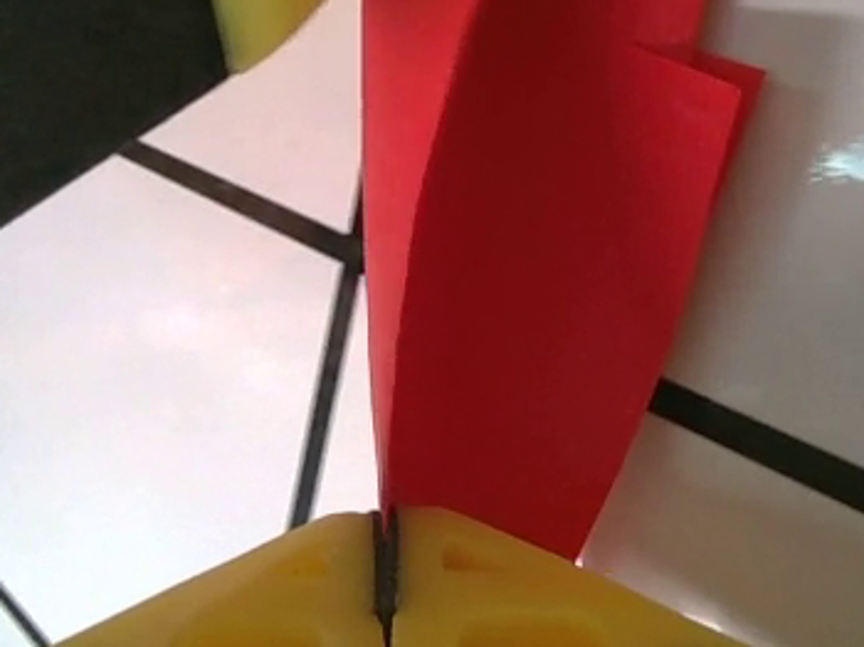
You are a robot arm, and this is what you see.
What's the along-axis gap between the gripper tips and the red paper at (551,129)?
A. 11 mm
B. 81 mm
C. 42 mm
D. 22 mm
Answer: D.
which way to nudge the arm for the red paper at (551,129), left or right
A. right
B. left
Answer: A.
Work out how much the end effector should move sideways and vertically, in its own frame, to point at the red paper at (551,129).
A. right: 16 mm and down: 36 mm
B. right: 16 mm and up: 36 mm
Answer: B.
